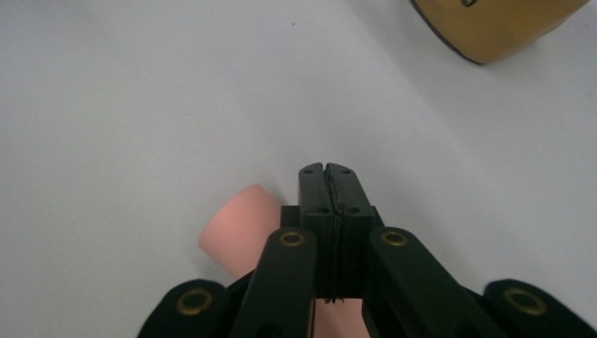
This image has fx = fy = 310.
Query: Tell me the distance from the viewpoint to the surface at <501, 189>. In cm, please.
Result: 13.9 cm
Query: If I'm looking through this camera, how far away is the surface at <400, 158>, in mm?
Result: 140 mm
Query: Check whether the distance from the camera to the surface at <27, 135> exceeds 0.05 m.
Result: Yes
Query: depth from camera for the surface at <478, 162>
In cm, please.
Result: 14.3 cm
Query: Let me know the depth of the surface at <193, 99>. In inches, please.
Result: 5.6 in
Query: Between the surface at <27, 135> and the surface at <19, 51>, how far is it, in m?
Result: 0.045 m
